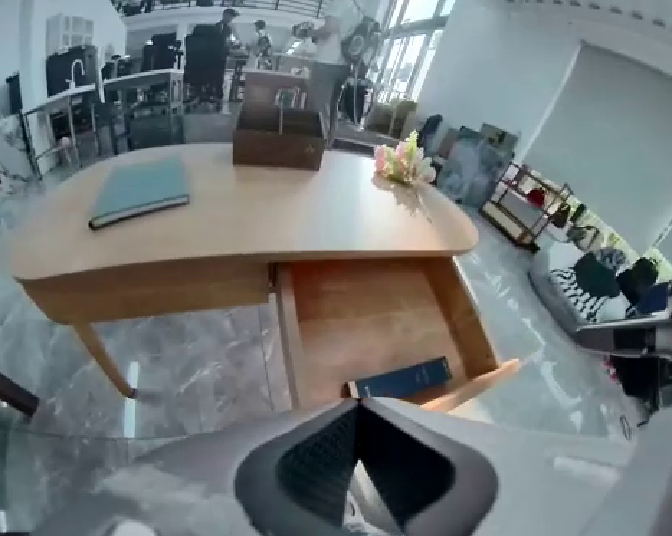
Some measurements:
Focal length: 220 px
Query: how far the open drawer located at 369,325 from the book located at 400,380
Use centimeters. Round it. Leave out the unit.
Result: 10
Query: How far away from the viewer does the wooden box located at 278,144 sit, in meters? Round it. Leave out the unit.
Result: 0.42
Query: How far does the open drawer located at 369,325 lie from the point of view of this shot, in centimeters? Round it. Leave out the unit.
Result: 34
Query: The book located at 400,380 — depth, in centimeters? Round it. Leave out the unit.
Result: 28
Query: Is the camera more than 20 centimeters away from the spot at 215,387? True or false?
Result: True.
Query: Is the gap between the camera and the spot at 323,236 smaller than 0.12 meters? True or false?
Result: False.
